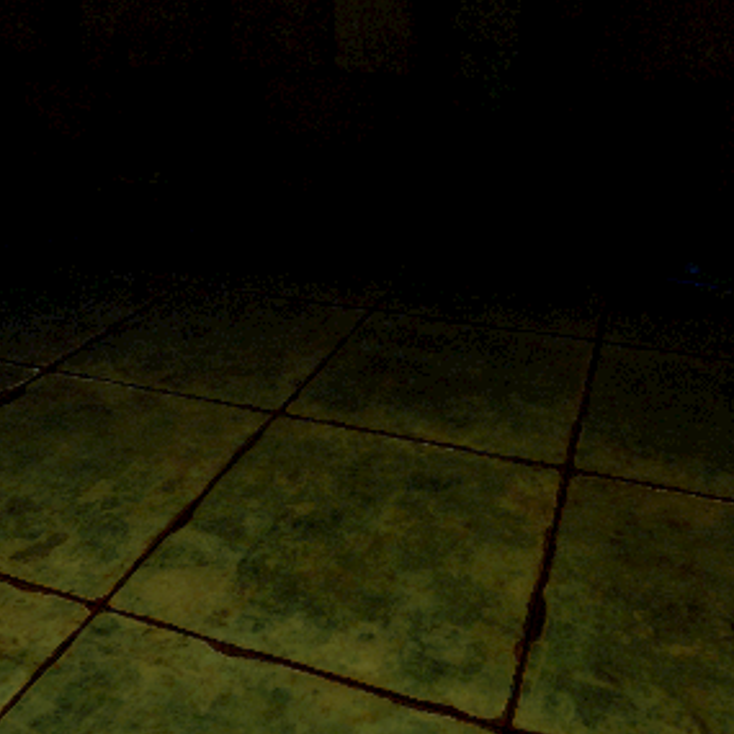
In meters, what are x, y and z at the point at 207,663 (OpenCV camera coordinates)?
(-0.41, 0.73, 2.19)

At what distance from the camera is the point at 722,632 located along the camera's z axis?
7.51 feet

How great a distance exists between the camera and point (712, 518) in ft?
8.90

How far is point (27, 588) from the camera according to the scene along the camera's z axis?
7.94 feet

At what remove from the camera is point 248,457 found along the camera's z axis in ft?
9.91

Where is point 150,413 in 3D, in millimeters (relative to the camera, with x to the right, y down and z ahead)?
(-867, 164, 3295)

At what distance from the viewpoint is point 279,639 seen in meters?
2.26

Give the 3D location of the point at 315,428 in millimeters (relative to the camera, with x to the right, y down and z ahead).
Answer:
(-206, 215, 3195)

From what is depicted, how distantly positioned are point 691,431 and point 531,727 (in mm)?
1549

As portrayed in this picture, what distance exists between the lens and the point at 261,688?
2116 millimetres

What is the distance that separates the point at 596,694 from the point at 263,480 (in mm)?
1264

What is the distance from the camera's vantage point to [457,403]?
337 centimetres

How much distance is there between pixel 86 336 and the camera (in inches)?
155

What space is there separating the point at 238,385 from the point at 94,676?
154 cm

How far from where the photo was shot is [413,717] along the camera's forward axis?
2.05 m
